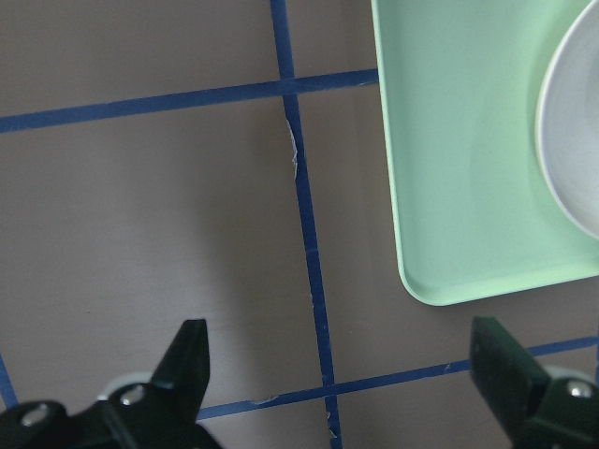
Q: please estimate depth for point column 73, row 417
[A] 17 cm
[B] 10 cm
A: [B] 10 cm
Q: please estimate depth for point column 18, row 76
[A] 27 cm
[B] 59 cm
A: [A] 27 cm
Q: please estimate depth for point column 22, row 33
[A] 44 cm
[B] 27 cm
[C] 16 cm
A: [B] 27 cm
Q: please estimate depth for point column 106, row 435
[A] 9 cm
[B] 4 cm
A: [A] 9 cm
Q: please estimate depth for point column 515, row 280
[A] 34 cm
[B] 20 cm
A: [A] 34 cm
